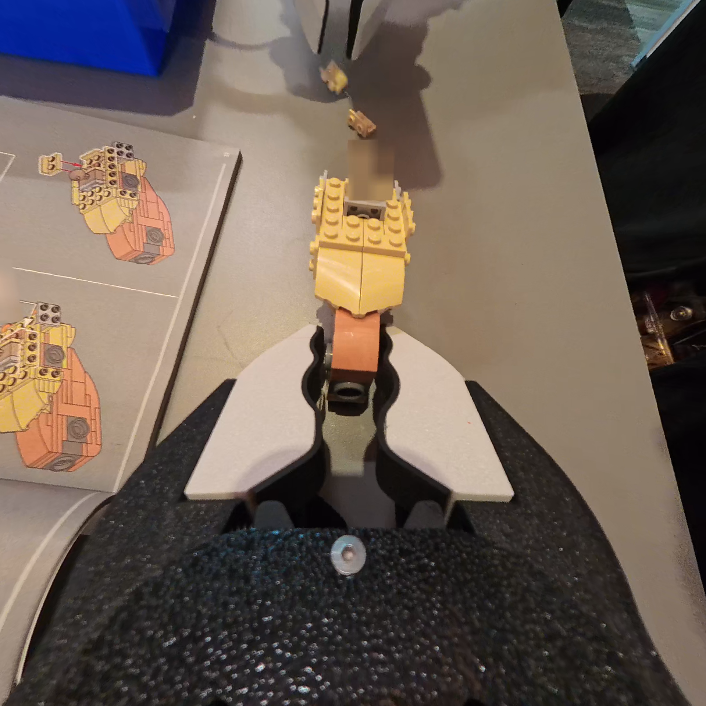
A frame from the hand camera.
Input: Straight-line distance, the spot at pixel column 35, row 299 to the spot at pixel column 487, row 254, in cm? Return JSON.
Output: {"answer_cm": 22.9}
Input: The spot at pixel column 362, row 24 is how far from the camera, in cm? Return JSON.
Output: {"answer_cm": 16.0}
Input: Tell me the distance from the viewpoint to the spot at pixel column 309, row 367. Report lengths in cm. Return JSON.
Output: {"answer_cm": 9.9}
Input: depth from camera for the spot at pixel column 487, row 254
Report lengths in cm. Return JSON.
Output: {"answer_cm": 17.6}
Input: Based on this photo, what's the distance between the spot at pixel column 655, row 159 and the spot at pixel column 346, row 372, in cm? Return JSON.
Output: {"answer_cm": 22.4}
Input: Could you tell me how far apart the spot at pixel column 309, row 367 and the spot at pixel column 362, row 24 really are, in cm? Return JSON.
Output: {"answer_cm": 19.3}
